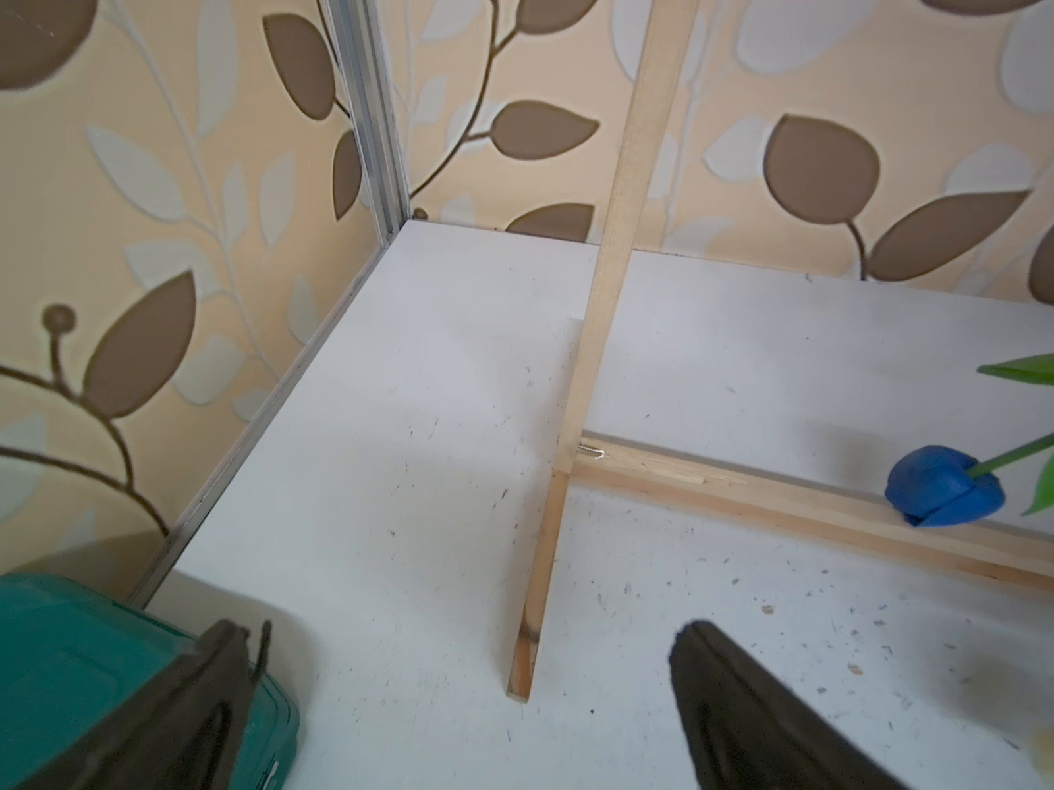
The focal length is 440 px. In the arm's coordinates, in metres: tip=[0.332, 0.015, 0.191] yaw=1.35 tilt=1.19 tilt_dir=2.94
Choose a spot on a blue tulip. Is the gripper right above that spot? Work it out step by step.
Blue tulip: at (934, 492)
Going straight down, the gripper lands at: (478, 738)
Offset right in the image ≈ 0.240 m
Offset up in the image ≈ 0.090 m
Image right, in the arm's axes = (cos(yaw), sin(yaw)) = (cos(1.35), sin(1.35)) = (0.219, 0.976)
Image up, in the arm's axes = (-sin(yaw), cos(yaw)) = (-0.976, 0.219)
Move = offset right · image right + offset up · image up = 0.240 · (0.219, 0.976) + 0.090 · (-0.976, 0.219) = (-0.035, 0.254) m
New position = tip + move = (0.332, 0.015) + (-0.035, 0.254) = (0.297, 0.269) m
Length of the move = √((-0.035)² + 0.254²) = 0.256 m
Lined up (within 0.02 m)? 0.256 ≥ 0.02, so no
